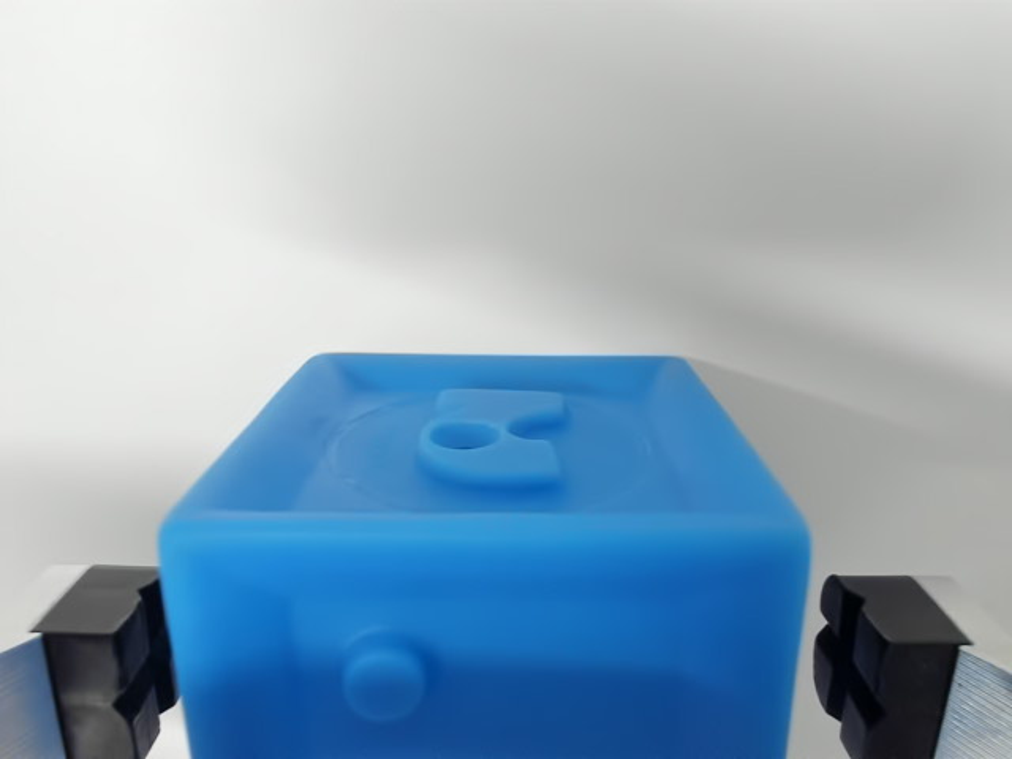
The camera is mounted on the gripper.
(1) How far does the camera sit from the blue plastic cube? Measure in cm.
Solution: Around 6.7 cm
